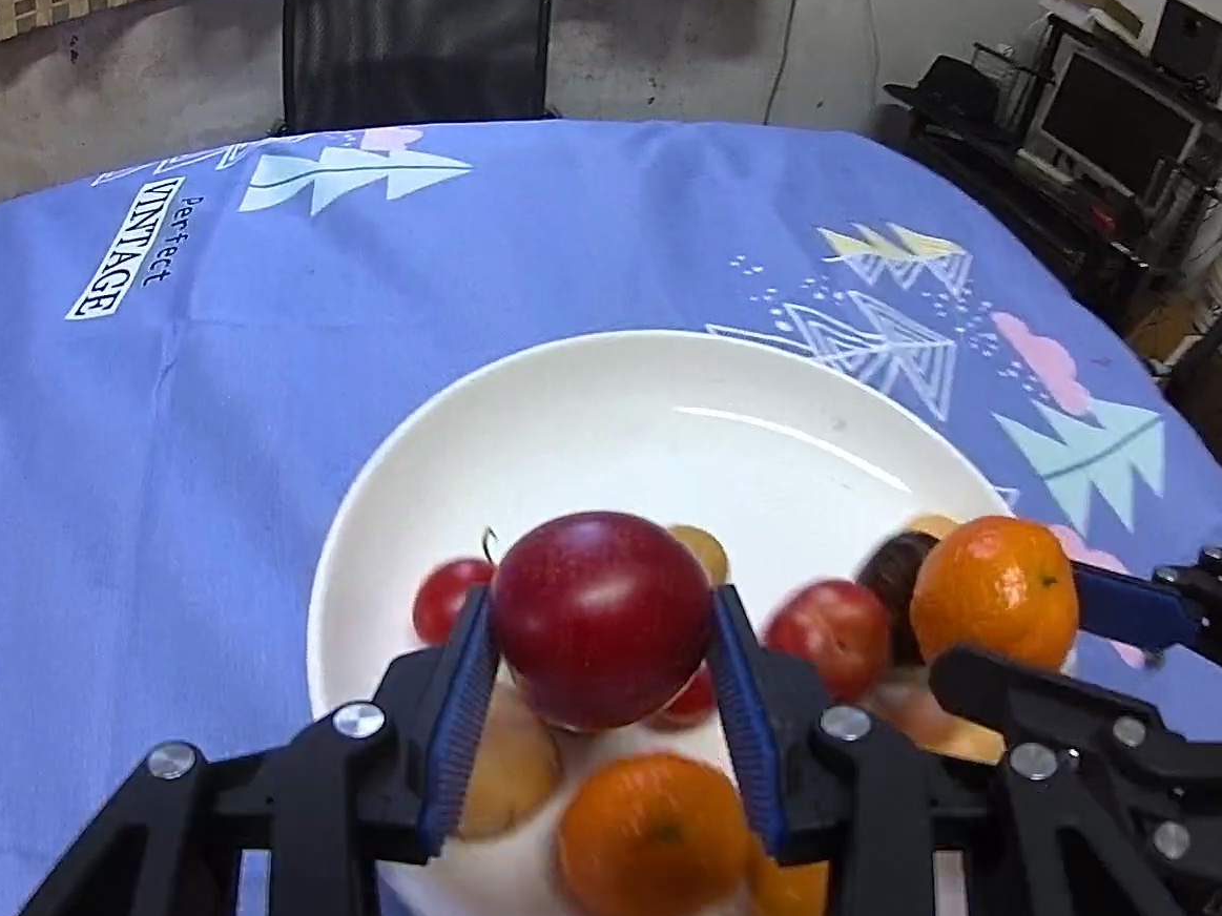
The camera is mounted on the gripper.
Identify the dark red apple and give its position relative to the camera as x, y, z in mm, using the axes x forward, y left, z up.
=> 97, 0, -28
